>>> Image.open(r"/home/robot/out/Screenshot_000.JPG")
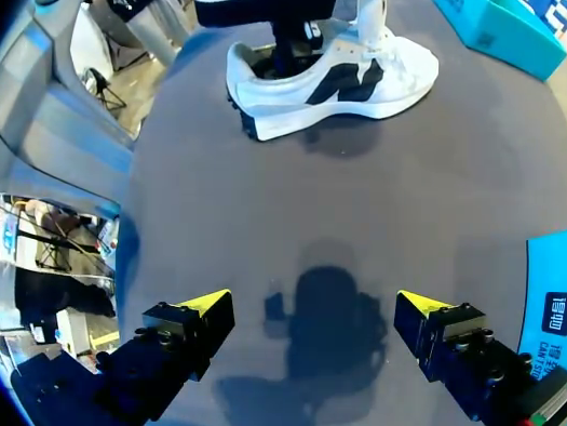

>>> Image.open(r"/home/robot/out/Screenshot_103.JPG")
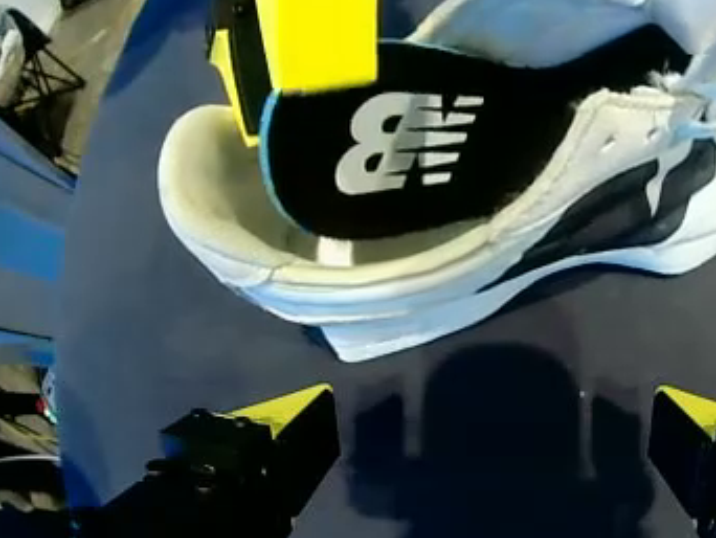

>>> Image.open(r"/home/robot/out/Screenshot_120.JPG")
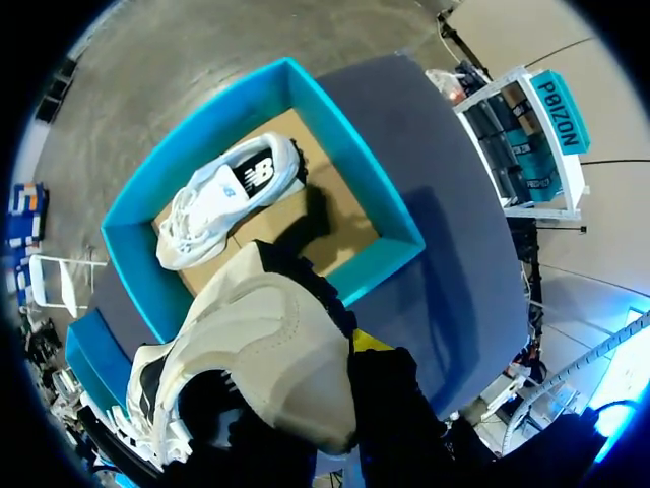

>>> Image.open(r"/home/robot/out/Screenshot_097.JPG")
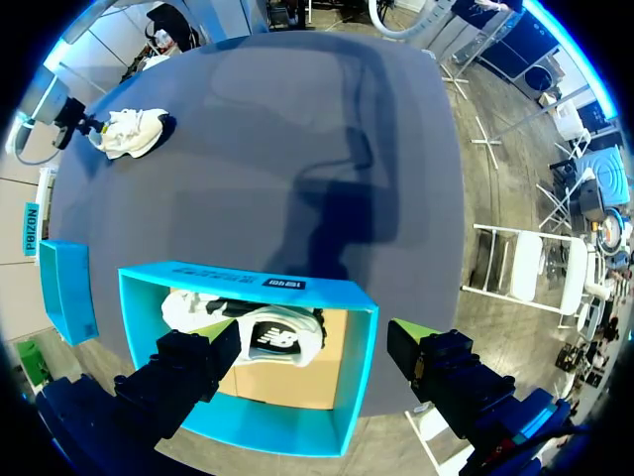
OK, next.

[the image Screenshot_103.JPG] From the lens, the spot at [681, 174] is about 11.1 cm away.
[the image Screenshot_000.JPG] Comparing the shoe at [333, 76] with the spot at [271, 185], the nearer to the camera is the shoe at [333, 76].
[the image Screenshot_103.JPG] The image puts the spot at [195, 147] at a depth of 10.6 cm.
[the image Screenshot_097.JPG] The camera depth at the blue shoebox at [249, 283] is 26.5 cm.
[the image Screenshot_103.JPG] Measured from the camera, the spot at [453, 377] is 18.7 cm away.
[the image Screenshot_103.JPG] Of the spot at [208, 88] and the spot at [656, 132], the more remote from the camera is the spot at [208, 88].
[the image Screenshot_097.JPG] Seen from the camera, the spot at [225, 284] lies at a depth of 24.3 cm.
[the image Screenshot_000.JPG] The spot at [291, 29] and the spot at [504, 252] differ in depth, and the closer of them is the spot at [291, 29].
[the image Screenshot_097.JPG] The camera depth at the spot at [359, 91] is 35.3 cm.
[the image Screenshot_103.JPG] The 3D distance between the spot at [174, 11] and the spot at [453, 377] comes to 36.4 cm.
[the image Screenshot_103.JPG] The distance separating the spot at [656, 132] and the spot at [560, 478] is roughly 15.0 cm.
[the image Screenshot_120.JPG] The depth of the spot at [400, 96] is 34.2 cm.
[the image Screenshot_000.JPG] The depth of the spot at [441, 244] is 21.5 cm.
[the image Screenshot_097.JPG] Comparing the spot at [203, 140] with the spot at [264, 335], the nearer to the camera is the spot at [264, 335].
